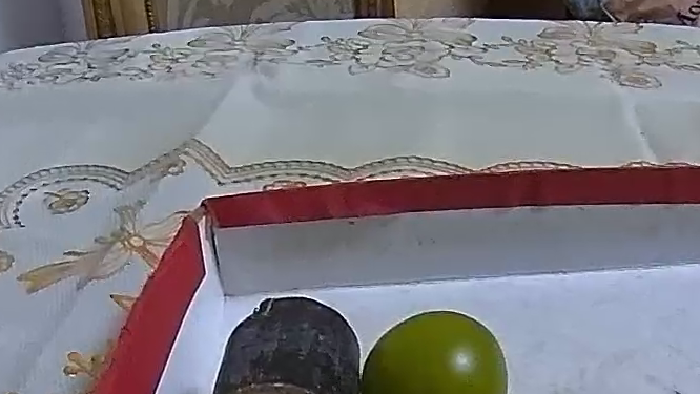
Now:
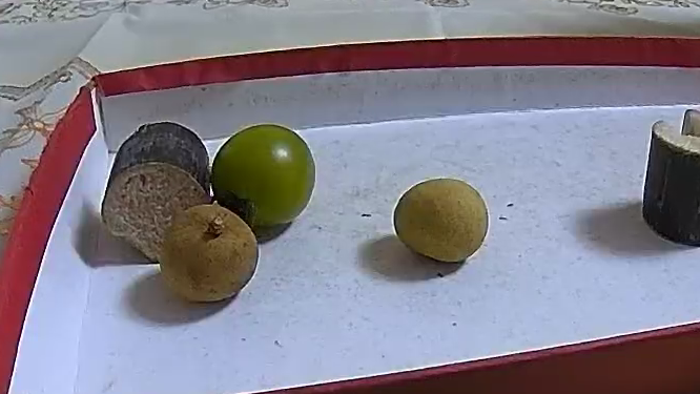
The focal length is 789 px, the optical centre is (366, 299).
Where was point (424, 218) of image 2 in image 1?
out of view
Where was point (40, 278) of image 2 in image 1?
out of view
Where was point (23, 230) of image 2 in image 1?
out of view
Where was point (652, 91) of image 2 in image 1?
out of view
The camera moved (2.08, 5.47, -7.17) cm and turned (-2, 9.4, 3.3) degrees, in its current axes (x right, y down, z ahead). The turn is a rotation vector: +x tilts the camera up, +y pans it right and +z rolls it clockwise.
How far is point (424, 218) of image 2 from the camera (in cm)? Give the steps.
Same point in image 1: out of view, so can't triangulate
Depth ≈ 23.4 cm
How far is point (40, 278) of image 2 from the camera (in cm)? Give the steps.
Same point in image 1: out of view, so can't triangulate
Depth ≈ 20.5 cm
